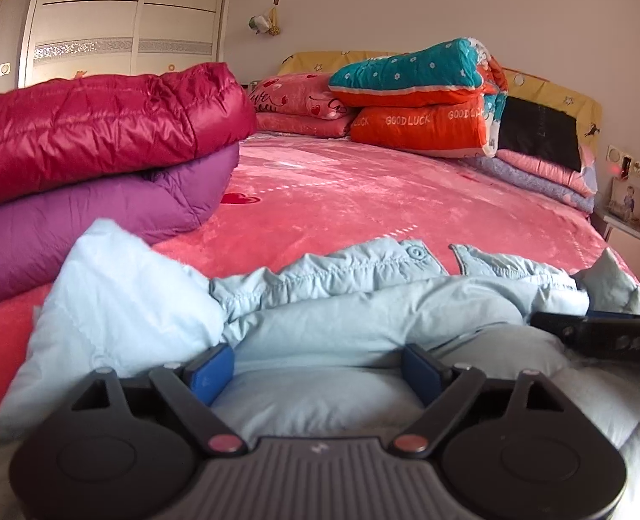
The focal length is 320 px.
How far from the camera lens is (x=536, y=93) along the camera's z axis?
3.622 ft

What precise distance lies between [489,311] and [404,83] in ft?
3.557

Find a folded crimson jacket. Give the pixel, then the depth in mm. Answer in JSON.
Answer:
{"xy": [101, 120], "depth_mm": 166}

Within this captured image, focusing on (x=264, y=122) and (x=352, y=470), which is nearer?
(x=352, y=470)

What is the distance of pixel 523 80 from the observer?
113.6 cm

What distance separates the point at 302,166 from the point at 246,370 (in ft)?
1.747

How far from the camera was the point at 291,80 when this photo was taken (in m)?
1.395

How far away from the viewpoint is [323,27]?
1659 mm

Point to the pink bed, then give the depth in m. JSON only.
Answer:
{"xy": [363, 191], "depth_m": 0.484}

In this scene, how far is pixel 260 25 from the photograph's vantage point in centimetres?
179.9

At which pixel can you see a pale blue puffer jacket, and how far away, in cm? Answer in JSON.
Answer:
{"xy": [363, 310], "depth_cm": 14.4}

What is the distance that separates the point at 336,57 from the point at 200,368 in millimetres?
1977

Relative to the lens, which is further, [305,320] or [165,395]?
[305,320]

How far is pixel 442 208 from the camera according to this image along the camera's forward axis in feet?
1.542

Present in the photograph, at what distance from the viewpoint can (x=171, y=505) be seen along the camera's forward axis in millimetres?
37

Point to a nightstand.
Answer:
(629, 234)

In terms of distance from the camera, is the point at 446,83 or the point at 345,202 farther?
the point at 446,83

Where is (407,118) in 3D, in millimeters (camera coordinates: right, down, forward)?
(317, -522, 1057)

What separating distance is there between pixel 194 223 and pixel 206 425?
9.50 inches

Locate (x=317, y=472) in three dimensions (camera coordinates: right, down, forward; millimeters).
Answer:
(-1, 39, 49)

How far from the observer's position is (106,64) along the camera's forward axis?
147.5 centimetres

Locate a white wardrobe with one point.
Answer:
[109, 23]
